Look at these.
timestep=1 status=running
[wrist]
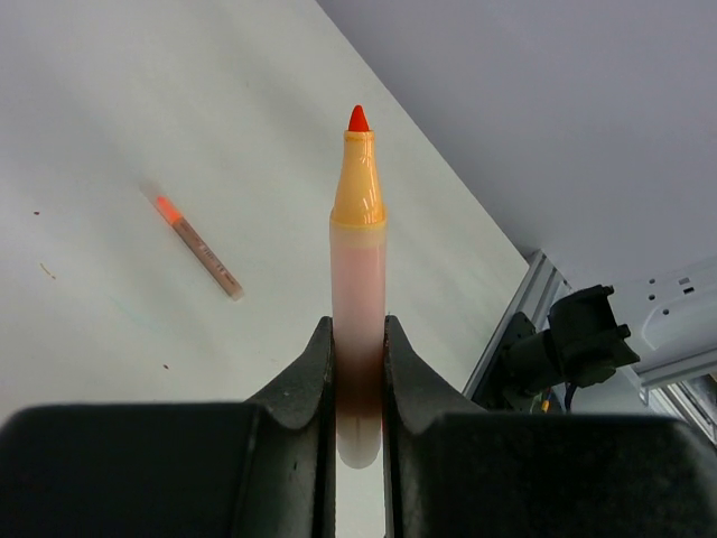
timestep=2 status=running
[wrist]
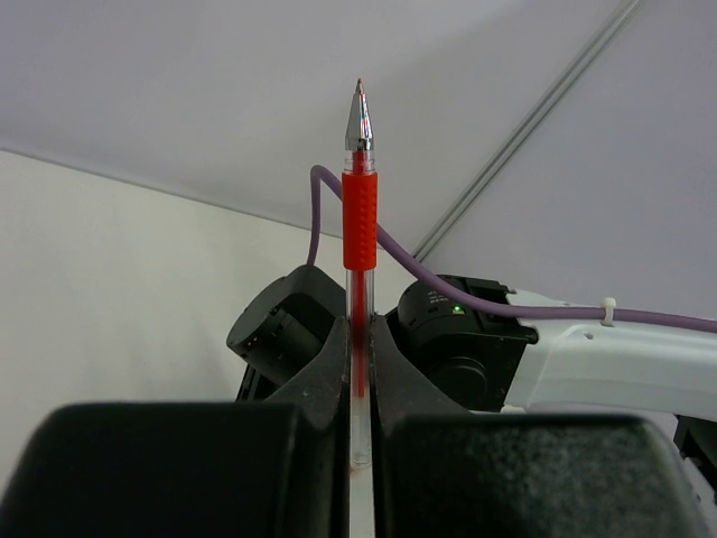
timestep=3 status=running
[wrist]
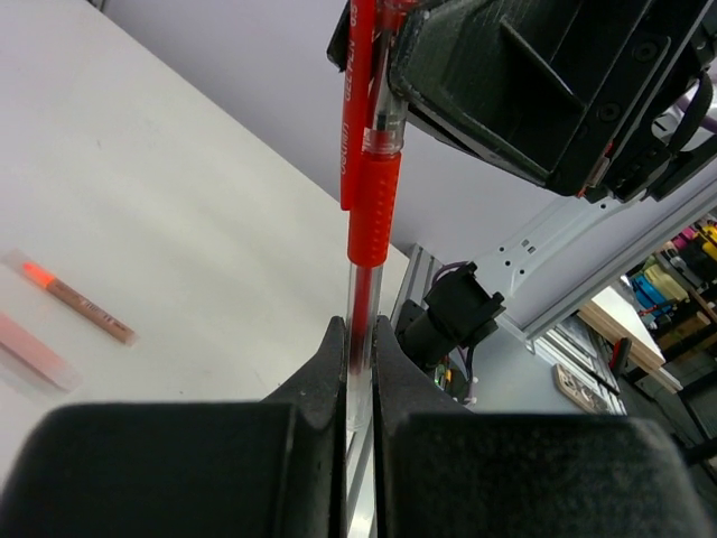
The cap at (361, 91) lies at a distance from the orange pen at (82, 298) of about 14 in.
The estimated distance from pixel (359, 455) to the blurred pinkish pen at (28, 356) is 12 in.
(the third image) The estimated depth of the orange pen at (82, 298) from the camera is 14 in.
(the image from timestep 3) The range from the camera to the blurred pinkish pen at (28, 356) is 12 in.
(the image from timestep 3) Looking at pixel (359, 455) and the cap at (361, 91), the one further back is pixel (359, 455).
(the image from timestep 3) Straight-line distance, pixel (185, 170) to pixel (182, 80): 11 in.
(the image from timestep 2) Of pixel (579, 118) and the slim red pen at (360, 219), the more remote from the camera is pixel (579, 118).
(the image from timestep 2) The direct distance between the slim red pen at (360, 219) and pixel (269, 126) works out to 25 in.
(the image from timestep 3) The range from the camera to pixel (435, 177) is 32 in.
